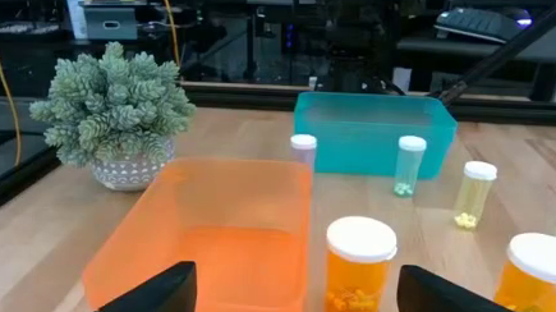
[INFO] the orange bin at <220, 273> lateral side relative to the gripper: left
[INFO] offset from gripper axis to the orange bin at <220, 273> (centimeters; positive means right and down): [-4.5, 10.7]
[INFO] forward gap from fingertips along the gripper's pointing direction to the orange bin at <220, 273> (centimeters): 20.5
